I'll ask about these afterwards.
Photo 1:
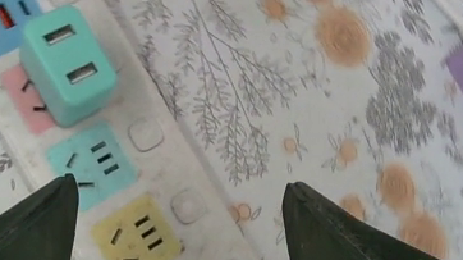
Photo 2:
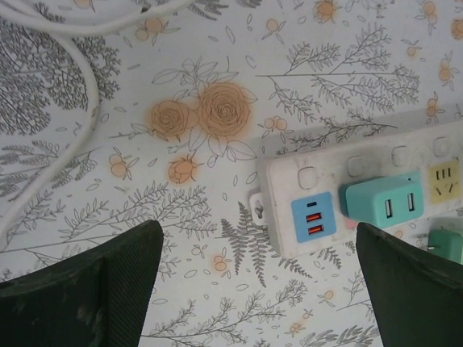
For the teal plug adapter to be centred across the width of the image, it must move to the left.
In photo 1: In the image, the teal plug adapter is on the left.
